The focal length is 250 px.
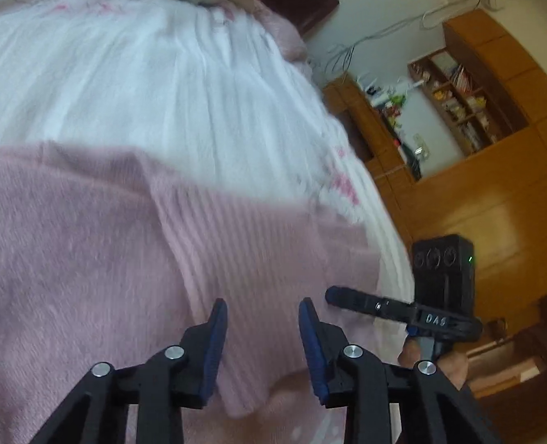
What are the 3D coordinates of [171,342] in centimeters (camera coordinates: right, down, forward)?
(-5.5, 6.5, 11.7)

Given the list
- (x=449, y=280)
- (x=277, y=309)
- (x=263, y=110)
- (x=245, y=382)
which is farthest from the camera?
(x=263, y=110)

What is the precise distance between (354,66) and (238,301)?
7.892 ft

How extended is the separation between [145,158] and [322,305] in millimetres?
193

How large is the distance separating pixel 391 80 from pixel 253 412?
2.83 meters

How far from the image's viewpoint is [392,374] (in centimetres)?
6.7

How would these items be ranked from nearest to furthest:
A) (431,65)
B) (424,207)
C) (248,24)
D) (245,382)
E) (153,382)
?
1. (153,382)
2. (245,382)
3. (248,24)
4. (424,207)
5. (431,65)

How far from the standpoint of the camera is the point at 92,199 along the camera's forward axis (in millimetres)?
106

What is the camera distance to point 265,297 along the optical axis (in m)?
0.17

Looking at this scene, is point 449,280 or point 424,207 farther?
point 424,207

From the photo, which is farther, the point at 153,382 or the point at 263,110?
the point at 263,110

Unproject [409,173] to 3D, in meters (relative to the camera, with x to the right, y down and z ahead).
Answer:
(1.001, -0.366, 1.636)

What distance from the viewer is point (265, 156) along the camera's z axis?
290mm

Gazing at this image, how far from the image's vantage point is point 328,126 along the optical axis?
27.98 inches

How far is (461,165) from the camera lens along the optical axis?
4.532ft

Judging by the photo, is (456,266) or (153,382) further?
(456,266)

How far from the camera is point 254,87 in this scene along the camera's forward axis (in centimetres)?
35.6

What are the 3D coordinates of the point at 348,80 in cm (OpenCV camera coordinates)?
(68.3, -129.1, 194.9)

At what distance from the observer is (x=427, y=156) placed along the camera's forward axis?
2.02 m

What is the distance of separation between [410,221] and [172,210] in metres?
1.80

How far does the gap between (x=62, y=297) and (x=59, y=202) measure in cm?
4.7

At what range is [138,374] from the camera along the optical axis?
0.209 feet

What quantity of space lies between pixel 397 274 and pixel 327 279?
0.44m
